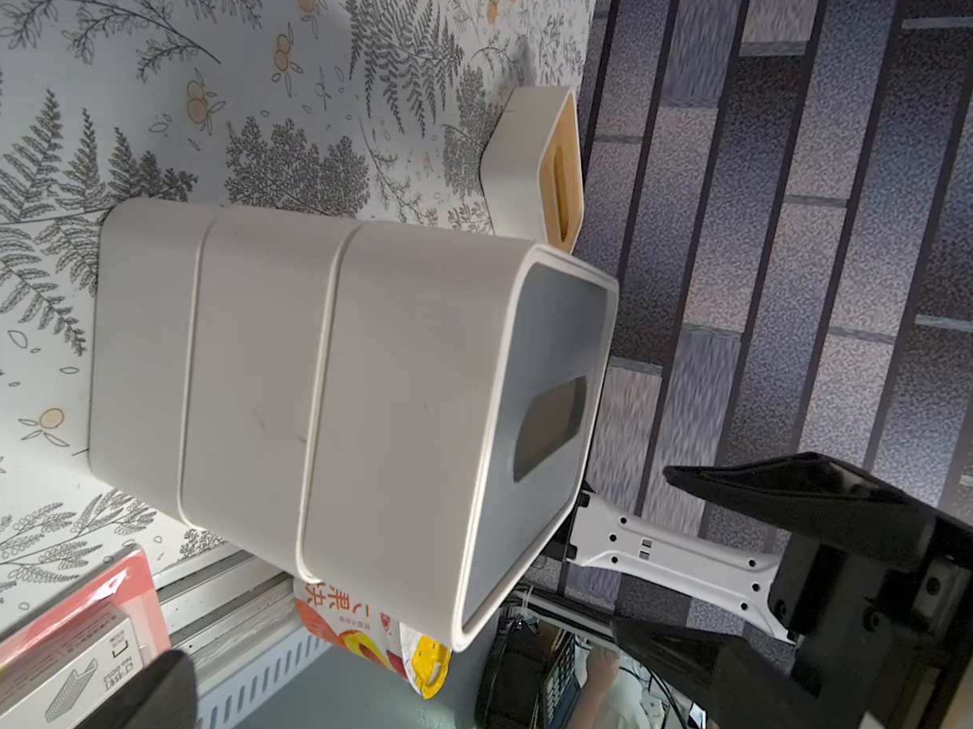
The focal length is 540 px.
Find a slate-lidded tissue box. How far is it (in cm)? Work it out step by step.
Pixel: (348, 378)
Endpoints: (303, 579), (367, 221)
Size in the image = √((367 − 303)² + (579 − 221)²) = 364 px
True size ≈ 11.6 cm
Distance from the camera = focal length × true size / size in the image = 540 × 11.6 / 364 = 17.2 cm
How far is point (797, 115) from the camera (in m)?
0.706
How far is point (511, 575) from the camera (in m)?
0.211
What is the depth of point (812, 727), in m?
0.073
